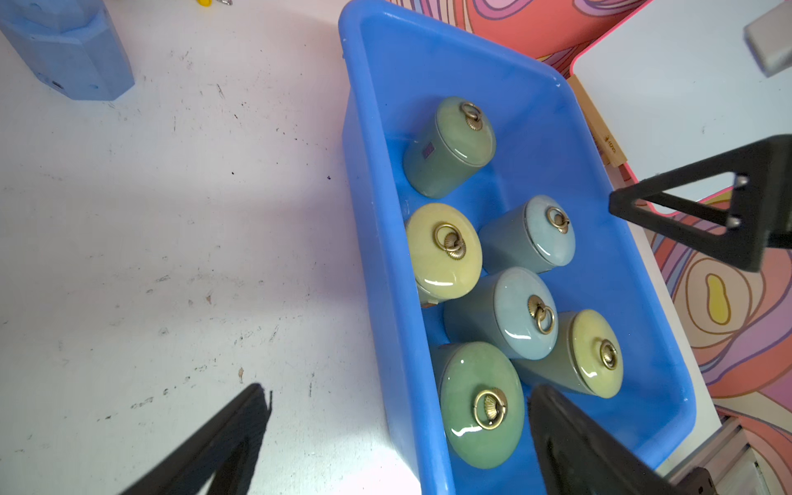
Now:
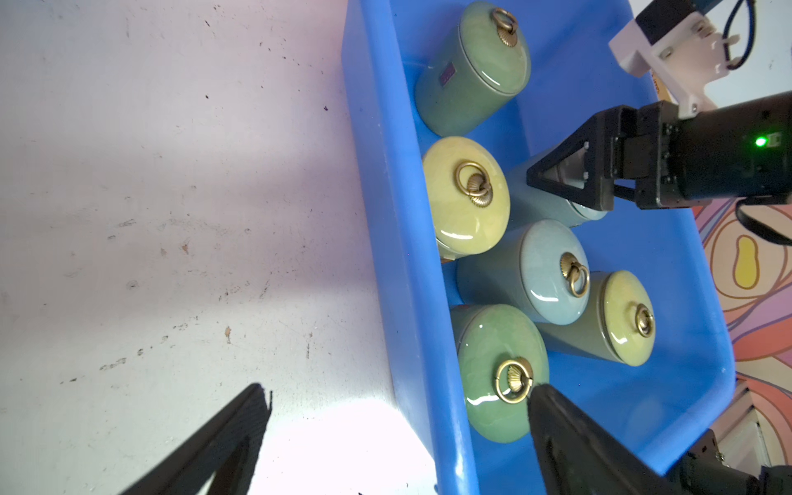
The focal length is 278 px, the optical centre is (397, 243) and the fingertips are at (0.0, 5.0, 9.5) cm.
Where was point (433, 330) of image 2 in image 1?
[415, 361]
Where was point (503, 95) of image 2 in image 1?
[473, 166]
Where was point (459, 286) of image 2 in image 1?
[446, 327]
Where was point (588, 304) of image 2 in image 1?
[558, 340]
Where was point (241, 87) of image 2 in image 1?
[260, 164]
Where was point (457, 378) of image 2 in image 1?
[435, 402]
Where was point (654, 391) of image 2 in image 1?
[624, 422]
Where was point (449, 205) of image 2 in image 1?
[430, 258]
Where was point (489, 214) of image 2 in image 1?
[463, 265]
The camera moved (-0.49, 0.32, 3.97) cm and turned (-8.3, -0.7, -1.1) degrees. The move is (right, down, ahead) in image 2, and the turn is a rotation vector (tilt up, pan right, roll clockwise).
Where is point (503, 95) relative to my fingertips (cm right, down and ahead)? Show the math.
In image 1: (473, 166)
Lens distortion: small, but non-square pixels can throw off triangulation
Estimated depth ≈ 23.8 cm
Right of the camera ≈ 9.0 cm
Down from the camera ≈ -11.9 cm
Offset = (right, down, depth) − fingertips = (9.0, -11.9, 23.8) − (0.0, 5.0, 9.5) = (9.0, -16.9, 14.3) cm
Between the fingers? no
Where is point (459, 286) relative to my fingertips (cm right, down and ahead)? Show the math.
In image 1: (446, 327)
Lens distortion: small
Without the rotation = (446, 327) rotated by (8.3, 0.7, 1.1) degrees = (447, 286)
Disparity in x = 447 − 459 = -12 px
Pixels from centre = 447 − 397 = 50 px
Depth = (focal length × move right − pixels from centre × move ahead) ÷ disparity = (278 × (-0.49) − 50 × 3.97) ÷ (-12) = (-136.22 − 198.5) ÷ (-12) = -334.72 ÷ (-12) = 27.9 cm
Right of the camera ≈ 6.2 cm
Down from the camera ≈ 4.0 cm
Offset = (right, down, depth) − fingertips = (6.2, 4.0, 27.9) − (0.0, 5.0, 9.5) = (6.2, -1.0, 18.4) cm
Between the fingers? no
